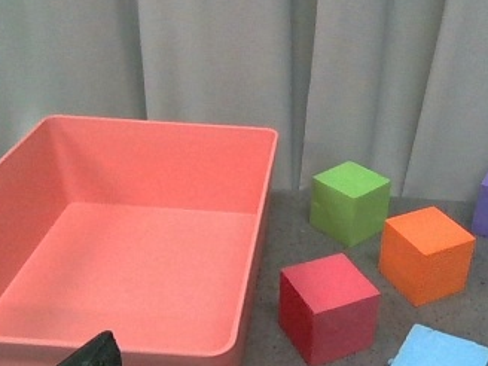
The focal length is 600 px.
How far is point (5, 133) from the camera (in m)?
0.72
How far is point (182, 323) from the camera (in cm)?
50.9
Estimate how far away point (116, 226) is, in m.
0.62
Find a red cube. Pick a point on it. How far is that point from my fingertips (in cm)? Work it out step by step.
Where the fingertips would meet: pixel (370, 354), depth ≈ 10.2 cm
Red cube: pixel (329, 304), depth ≈ 45.4 cm
Forward = object depth - fingertip depth = 45.4 - 10.2 = 35.2 cm
Right of the fingertips ≈ 0.5 cm
Down from the fingertips ≈ 2.5 cm
Distance = sqrt(forward^2 + right^2 + down^2) = sqrt(35.2^2 + 0.5^2 + 2.5^2) = 35.3 cm
